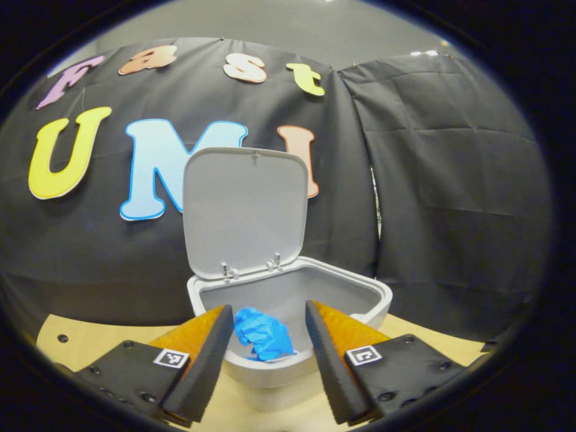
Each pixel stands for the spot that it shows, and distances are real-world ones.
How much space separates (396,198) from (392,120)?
50.1 cm

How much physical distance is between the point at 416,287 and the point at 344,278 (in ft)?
2.399

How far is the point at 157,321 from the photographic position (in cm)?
40.8

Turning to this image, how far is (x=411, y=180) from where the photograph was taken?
787 millimetres

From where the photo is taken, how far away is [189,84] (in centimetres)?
48.6

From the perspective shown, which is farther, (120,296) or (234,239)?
(120,296)

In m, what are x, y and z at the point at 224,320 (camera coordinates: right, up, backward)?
(-0.041, -0.081, -0.106)

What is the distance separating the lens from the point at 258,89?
2.149 ft

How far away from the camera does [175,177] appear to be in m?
0.465

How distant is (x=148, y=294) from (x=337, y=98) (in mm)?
1412

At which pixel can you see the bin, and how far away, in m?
[292, 294], 0.360 m

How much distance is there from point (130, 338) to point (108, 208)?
1.455 feet

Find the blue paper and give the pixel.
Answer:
(262,333)

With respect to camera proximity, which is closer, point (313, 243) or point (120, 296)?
point (120, 296)

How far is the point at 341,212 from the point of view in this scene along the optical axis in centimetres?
89.5

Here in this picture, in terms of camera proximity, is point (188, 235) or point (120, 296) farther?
point (120, 296)

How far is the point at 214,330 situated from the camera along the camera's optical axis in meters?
0.090

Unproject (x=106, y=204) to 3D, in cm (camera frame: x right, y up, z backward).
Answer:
(-48.4, 4.1, -34.4)

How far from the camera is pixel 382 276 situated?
0.860m
